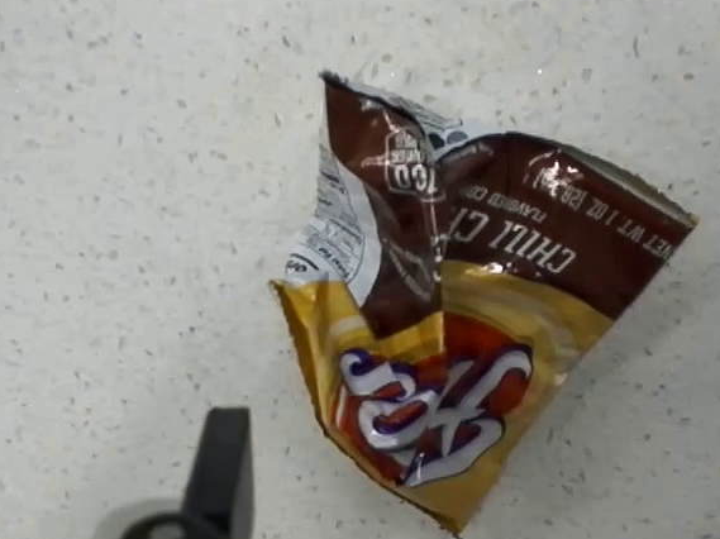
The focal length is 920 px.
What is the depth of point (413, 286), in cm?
25.2
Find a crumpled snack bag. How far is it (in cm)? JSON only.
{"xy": [520, 308], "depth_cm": 26.9}
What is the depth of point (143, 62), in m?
0.28
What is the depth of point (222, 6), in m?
0.27
